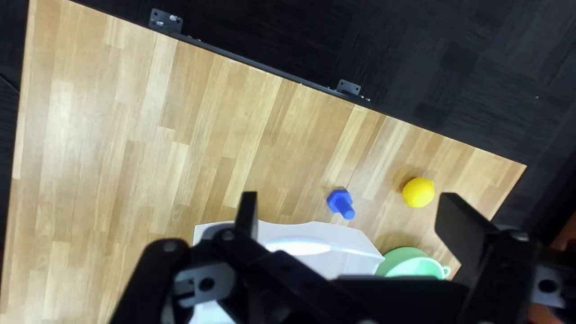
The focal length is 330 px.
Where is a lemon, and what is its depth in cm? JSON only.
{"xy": [418, 193], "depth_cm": 61.9}
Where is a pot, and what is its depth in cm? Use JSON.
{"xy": [400, 260], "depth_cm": 67.3}
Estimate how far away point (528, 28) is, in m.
1.418
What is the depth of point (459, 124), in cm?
154.8
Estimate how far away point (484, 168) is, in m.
0.684
